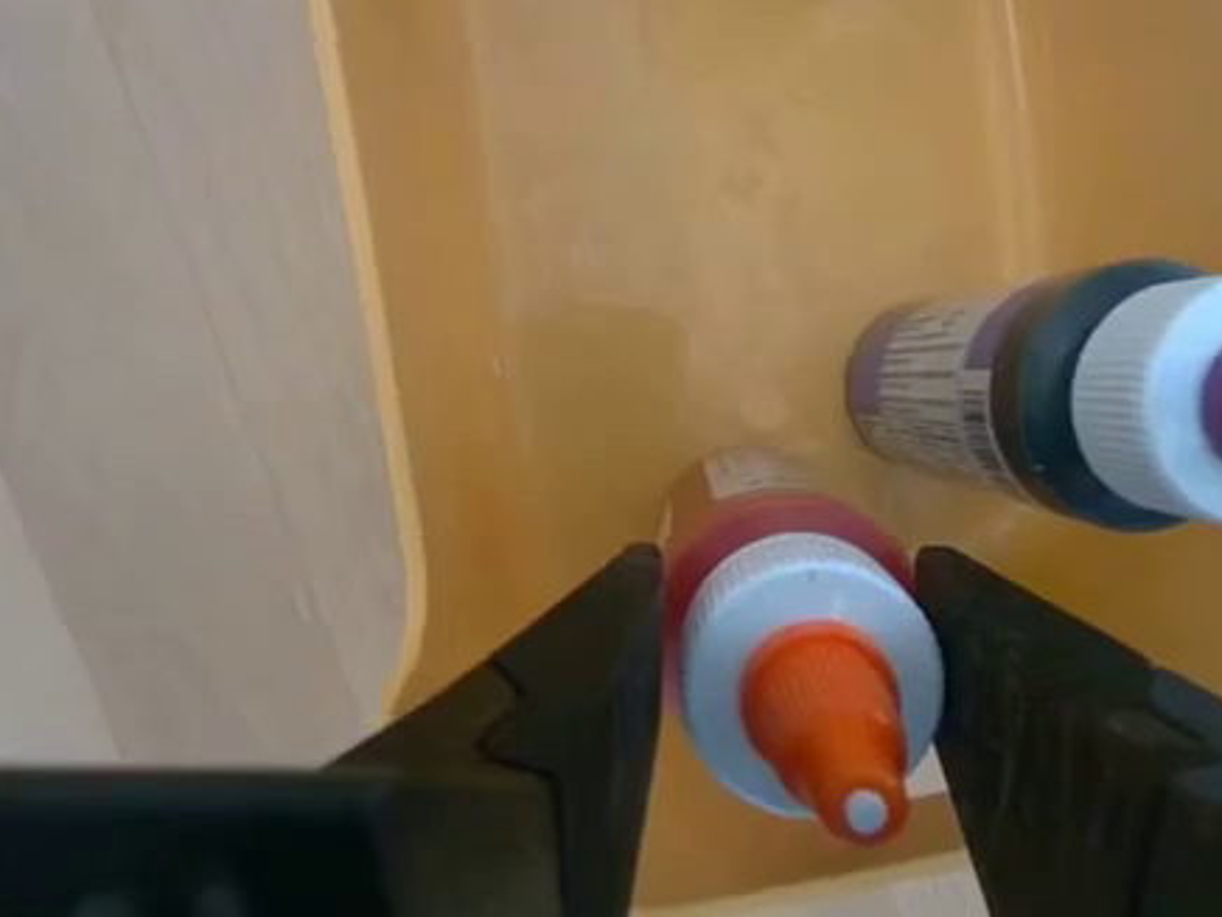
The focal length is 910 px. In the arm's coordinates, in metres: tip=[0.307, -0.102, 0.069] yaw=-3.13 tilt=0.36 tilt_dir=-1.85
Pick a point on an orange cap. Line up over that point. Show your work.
Orange cap: pixel (797, 651)
Where the gripper would land: (779, 607)
Gap right in the image ≈ -0.003 m
Gap up in the image ≈ 0.000 m
Image right, in the arm's axes = (cos(yaw), sin(yaw)) = (cos(-3.13), sin(-3.13)) = (-1.000, -0.012)
Image up, in the arm's axes = (-sin(yaw), cos(yaw)) = (0.012, -1.000)
Move = gap right * image right + gap up * image up = -0.003 * (-1.000, -0.012) + 0.000 * (0.012, -1.000) = (0.003, 0.000) m
New position = tip + move = (0.307, -0.102) + (0.003, 0.000) = (0.310, -0.102) m
Distance to move = sqrt(0.003^2 + 0.000^2) = 0.003 m
Already lined up (within 0.02 m)? 0.003 < 0.02, so yes
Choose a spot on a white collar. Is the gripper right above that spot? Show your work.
White collar: pixel (724, 612)
Where the gripper would land: (779, 607)
Gap right in the image ≈ -0.009 m
Gap up in the image ≈ 0.003 m
Image right, in the arm's axes = (cos(yaw), sin(yaw)) = (cos(-3.13), sin(-3.13)) = (-1.000, -0.012)
Image up, in the arm's axes = (-sin(yaw), cos(yaw)) = (0.012, -1.000)
Move = gap right * image right + gap up * image up = -0.009 * (-1.000, -0.012) + 0.003 * (0.012, -1.000) = (0.009, -0.003) m
New position = tip + move = (0.307, -0.102) + (0.009, -0.003) = (0.316, -0.105) m
Distance to move = sqrt(0.009^2 + (-0.003)^2) = 0.009 m
Lined up (within 0.02 m)? 0.009 < 0.02, so yes
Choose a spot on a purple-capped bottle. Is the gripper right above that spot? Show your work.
Purple-capped bottle: pixel (1116, 388)
Where the gripper would land: (779, 607)
Gap right in the image ≈ 0.035 m
Gap up in the image ≈ 0.026 m
Image right, in the arm's axes = (cos(yaw), sin(yaw)) = (cos(-3.13), sin(-3.13)) = (-1.000, -0.012)
Image up, in the arm's axes = (-sin(yaw), cos(yaw)) = (0.012, -1.000)
Move = gap right * image right + gap up * image up = 0.035 * (-1.000, -0.012) + 0.026 * (0.012, -1.000) = (-0.035, -0.026) m
New position = tip + move = (0.307, -0.102) + (-0.035, -0.026) = (0.272, -0.128) m
Distance to move = sqrt((-0.035)^2 + (-0.026)^2) = 0.044 m
Lined up (within 0.02 m)? 0.044 >= 0.02, so no
